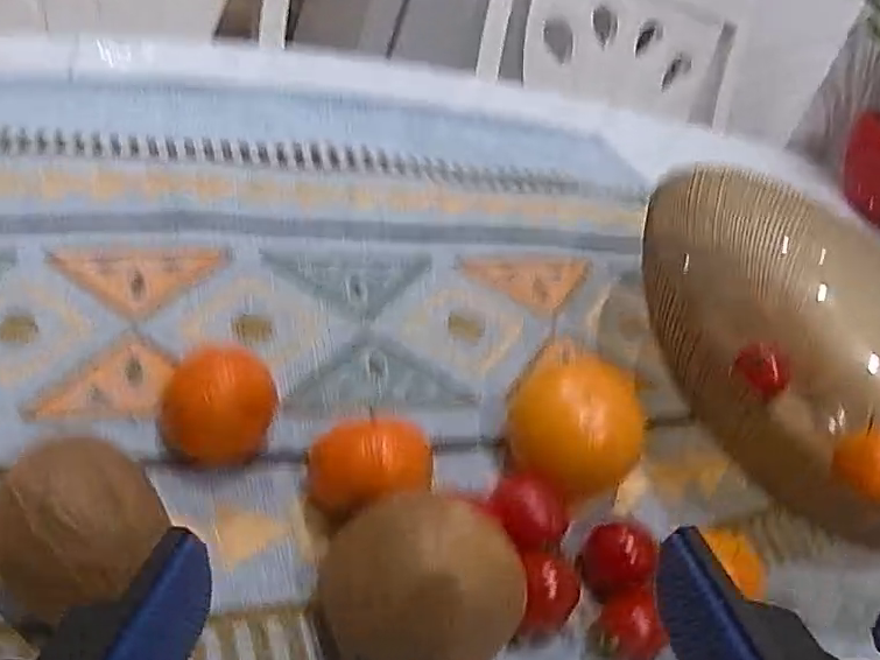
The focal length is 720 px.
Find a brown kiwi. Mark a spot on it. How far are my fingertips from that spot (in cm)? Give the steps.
Where the fingertips would meet: at (427, 540), depth ~ 13.1 cm
Brown kiwi: at (424, 580), depth ~ 18.8 cm
Forward = object depth - fingertip depth = 18.8 - 13.1 = 5.7 cm
Right of the fingertips ~ -0.1 cm
Down from the fingertips ~ 2.7 cm
Total distance = sqrt(forward**2 + right**2 + down**2) = sqrt(5.7**2 + (-0.1)**2 + 2.7**2) = 6.3 cm
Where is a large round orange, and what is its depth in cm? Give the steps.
Position in the image: (217, 411)
Edges: (198, 461), (239, 346)
Apparent size = sqrt((239 - 198)**2 + (461 - 346)**2) = 122 px
True size ~ 4.2 cm
Distance = focal length * true size / apparent size = 720 * 4.2 / 122 = 24.8 cm
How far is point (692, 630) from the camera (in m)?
0.098
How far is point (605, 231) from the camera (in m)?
0.439
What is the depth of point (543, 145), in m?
0.543
